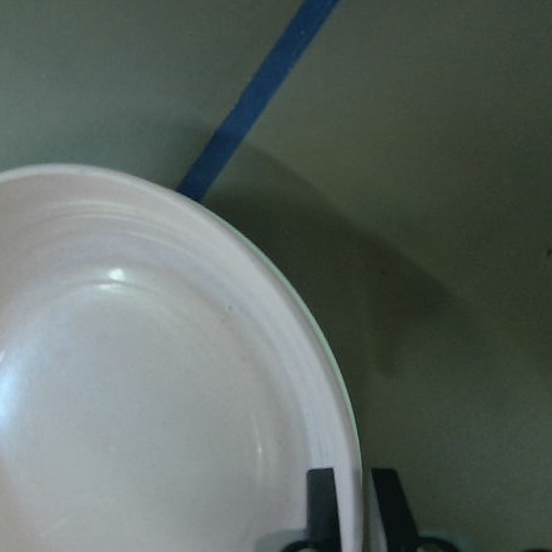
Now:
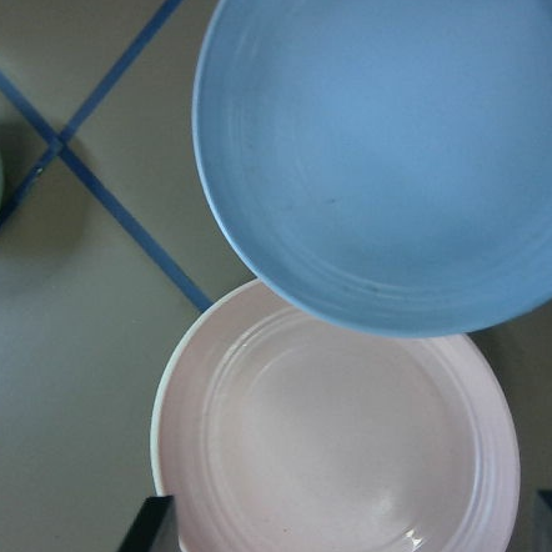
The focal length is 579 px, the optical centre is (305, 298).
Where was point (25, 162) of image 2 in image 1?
out of view
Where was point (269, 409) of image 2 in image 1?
[34, 395]
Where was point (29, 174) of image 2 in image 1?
out of view
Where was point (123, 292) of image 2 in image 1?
out of view
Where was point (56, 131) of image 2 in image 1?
out of view
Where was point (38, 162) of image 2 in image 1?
out of view
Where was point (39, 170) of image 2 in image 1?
out of view
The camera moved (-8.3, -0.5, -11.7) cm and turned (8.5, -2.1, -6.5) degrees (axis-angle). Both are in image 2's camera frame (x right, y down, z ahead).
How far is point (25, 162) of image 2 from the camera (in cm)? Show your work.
Match in image 1: out of view, so can't triangulate
Estimated depth ≈ 41.0 cm
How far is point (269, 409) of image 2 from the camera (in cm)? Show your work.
Match in image 1: (34, 395)
Lens distortion: small
With the camera's turn undone = (34, 395) rotated by (-8.5, 2.1, 6.5) degrees = (37, 452)
Disparity in x = 37 − 269 = -232 px
Pixels from centre = 37 − 305 = -268 px
Depth = (focal length × move right − pixels from centre × move ahead) ÷ disparity = (579 × (-8.3) − (-268) × (-11.7)) ÷ (-232) = (-4805.7 − 3135.6) ÷ (-232) = -7941.3 ÷ (-232) = 34.2 cm
